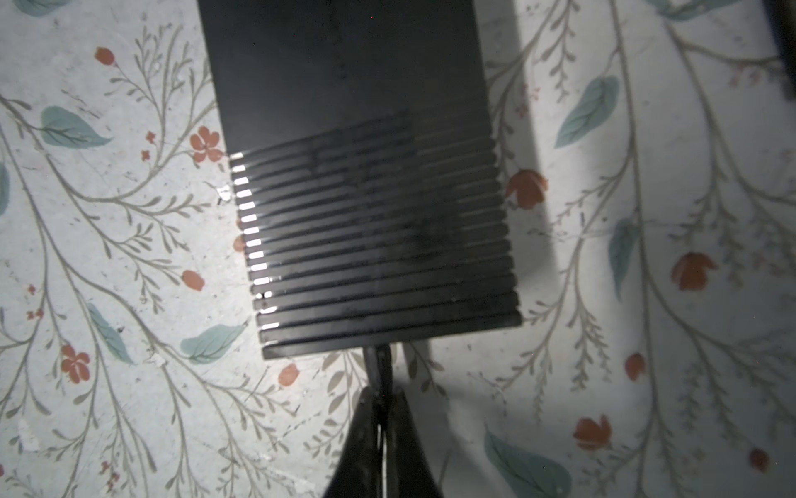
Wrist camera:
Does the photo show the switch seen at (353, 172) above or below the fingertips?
Above.
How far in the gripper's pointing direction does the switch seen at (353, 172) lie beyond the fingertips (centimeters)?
0.9
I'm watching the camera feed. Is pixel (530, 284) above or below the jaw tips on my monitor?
Above.
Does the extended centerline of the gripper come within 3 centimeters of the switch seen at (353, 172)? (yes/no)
No.
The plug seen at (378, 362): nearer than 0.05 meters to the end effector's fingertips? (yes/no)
Yes.
